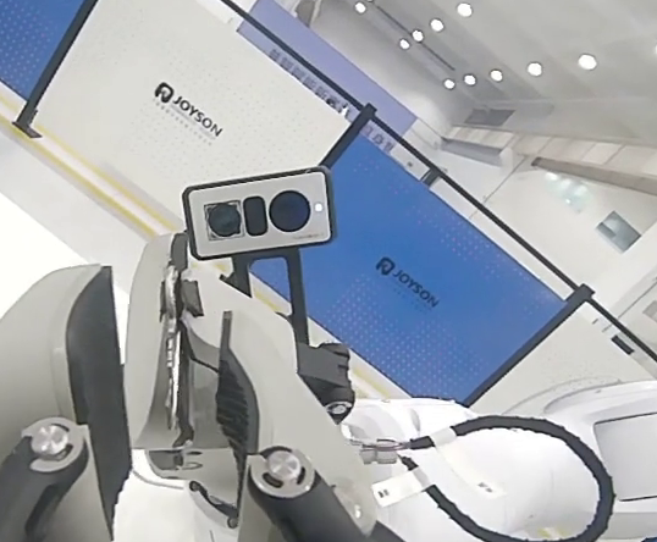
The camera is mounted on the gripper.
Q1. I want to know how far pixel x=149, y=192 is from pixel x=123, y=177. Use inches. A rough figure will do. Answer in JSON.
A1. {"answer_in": 6}

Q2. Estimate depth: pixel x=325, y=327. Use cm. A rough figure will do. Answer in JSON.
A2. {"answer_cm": 342}

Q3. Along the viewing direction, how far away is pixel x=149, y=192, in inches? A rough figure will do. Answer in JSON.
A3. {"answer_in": 123}

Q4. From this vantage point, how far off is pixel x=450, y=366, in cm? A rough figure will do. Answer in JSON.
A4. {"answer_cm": 354}

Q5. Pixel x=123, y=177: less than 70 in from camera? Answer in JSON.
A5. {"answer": false}

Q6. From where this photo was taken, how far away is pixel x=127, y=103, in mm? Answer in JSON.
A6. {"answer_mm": 2966}

